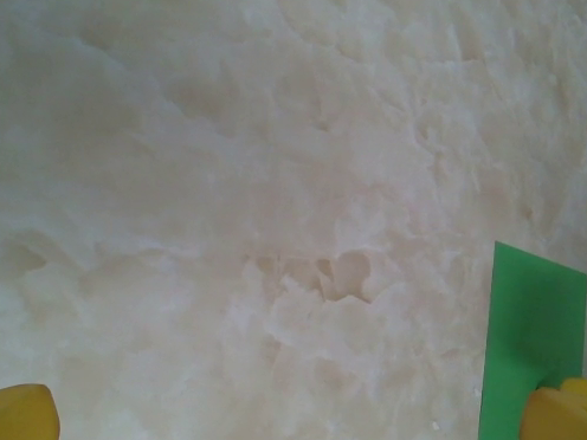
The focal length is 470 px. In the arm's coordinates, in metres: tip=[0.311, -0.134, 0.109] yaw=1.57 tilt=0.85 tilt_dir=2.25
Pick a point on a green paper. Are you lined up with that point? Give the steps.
Green paper: pixel (537, 299)
Where the gripper would land if it went straight down: (110, 344)
Error right in the image ~ 0.353 m
Error up in the image ~ -0.002 m
Image right, in the arm's axes = (cos(yaw), sin(yaw)) = (cos(1.57), sin(1.57)) = (0.001, 1.000)
Image up, in the arm's axes = (-sin(yaw), cos(yaw)) = (-1.000, 0.001)
Move = error right * image right + error up * image up = 0.353 * (0.001, 1.000) + (-0.002) * (-1.000, 0.001) = (0.002, 0.353) m
New position = tip + move = (0.311, -0.134) + (0.002, 0.353) = (0.313, 0.219) m
Distance to move = sqrt(0.002**2 + 0.353**2) = 0.353 m
Lined up (within 0.02 m)? 0.353 >= 0.02, so no
